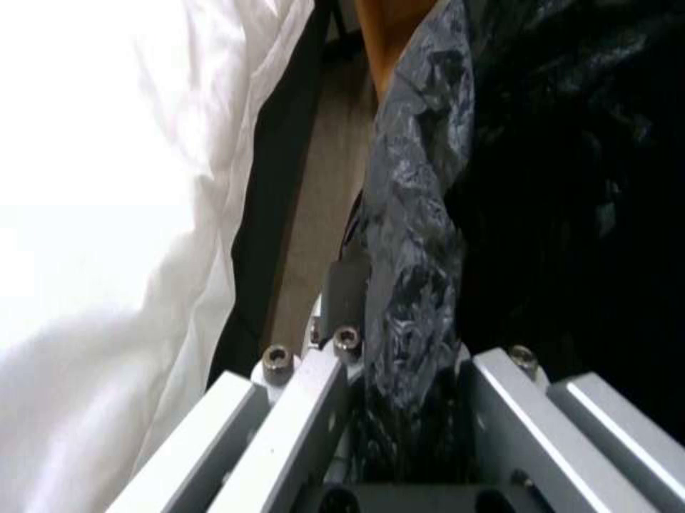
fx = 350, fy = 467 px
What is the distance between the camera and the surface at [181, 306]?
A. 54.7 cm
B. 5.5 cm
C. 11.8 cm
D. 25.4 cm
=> D.
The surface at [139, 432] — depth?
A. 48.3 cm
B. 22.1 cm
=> B.
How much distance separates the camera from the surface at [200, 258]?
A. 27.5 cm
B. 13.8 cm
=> A.
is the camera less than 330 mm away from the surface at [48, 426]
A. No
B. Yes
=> B.
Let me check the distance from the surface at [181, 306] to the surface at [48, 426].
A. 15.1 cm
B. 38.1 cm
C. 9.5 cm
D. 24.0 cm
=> C.
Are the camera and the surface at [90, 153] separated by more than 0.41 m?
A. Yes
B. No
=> B.
